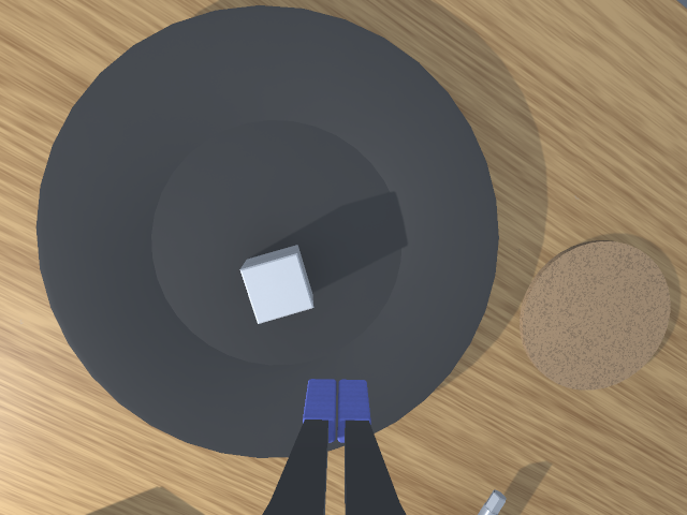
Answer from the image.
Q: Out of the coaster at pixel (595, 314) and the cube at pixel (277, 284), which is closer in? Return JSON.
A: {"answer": "cube"}
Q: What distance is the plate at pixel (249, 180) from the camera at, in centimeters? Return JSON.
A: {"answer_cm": 22.0}
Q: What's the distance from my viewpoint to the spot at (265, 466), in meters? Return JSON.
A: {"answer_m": 0.254}
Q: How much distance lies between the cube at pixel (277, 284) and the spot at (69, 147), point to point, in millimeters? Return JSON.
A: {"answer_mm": 112}
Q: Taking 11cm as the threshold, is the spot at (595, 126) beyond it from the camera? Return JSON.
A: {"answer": true}
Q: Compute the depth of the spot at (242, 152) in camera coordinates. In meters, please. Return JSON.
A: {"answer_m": 0.218}
